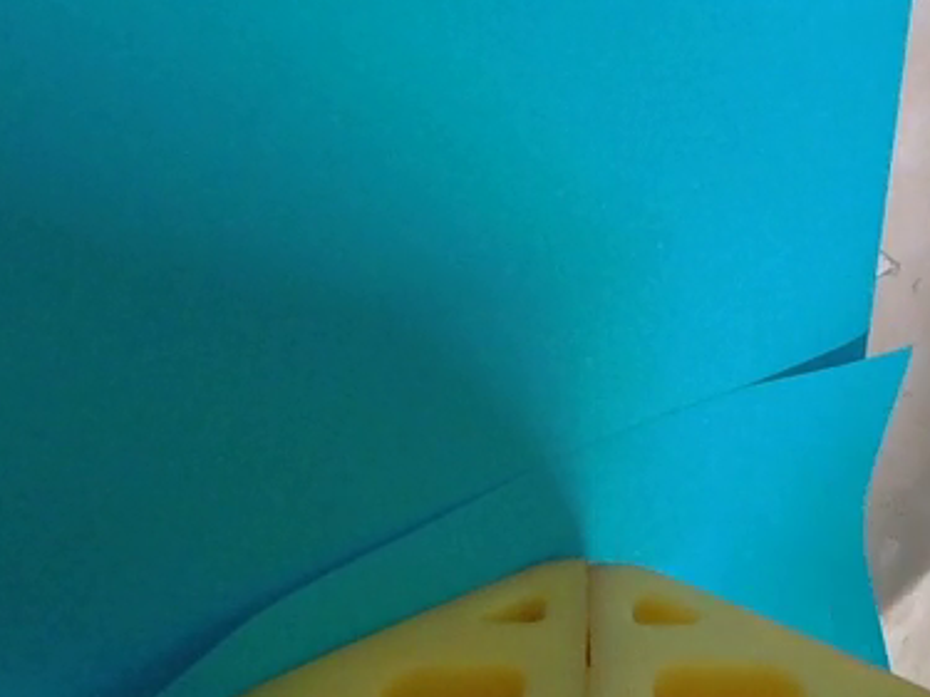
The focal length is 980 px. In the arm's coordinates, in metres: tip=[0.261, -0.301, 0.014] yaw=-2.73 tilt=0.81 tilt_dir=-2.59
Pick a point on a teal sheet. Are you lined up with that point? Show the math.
Teal sheet: pixel (350, 68)
Going straight down, the gripper lands at: (565, 597)
Offset right in the image ~ -0.019 m
Offset up in the image ~ 0.053 m
Image right, in the arm's axes = (cos(yaw), sin(yaw)) = (cos(-2.73), sin(-2.73)) = (-0.916, -0.400)
Image up, in the arm's axes = (-sin(yaw), cos(yaw)) = (0.400, -0.916)
Move = offset right * image right + offset up * image up = -0.019 * (-0.916, -0.400) + 0.053 * (0.400, -0.916) = (0.039, -0.041) m
Target = tip + move = (0.261, -0.301) + (0.039, -0.041) = (0.300, -0.342) m
Distance to move = sqrt(0.039**2 + (-0.041)**2) = 0.057 m
Lined up (within 0.02 m)? 0.057 >= 0.02, so no
